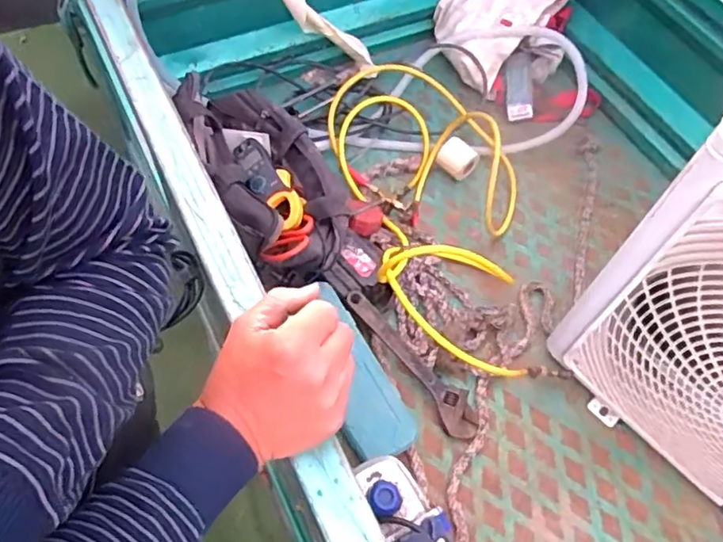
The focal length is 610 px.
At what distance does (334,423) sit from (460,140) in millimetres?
921

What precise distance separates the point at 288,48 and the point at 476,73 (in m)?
0.414

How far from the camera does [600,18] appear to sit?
1412 mm

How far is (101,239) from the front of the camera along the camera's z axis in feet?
1.098

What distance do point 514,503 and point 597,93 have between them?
2.983 feet

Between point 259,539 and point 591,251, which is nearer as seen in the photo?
point 591,251

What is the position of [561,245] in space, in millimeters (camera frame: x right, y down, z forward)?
(380, -49, 1187)

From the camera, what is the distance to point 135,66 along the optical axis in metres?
0.663

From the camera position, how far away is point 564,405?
1.016 meters

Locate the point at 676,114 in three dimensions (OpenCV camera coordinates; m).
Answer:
(0.636, -0.317, 1.274)

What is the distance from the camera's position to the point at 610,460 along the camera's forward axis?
0.983 metres

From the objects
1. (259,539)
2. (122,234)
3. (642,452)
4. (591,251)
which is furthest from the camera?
(259,539)

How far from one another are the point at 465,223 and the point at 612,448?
46.4cm

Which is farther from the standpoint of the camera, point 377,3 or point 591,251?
point 377,3

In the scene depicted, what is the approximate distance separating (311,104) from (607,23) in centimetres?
69.2

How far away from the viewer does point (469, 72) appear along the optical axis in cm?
136.5

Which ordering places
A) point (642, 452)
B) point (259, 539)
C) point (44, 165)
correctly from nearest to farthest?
point (44, 165)
point (642, 452)
point (259, 539)

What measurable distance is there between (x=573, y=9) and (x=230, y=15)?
0.764 m

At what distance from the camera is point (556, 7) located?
53.91 inches

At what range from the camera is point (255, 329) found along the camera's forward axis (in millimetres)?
450

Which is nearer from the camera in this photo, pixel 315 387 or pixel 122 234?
pixel 122 234

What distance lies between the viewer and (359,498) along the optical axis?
1.475 ft

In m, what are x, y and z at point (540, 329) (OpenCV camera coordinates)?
(0.311, 0.102, 1.084)
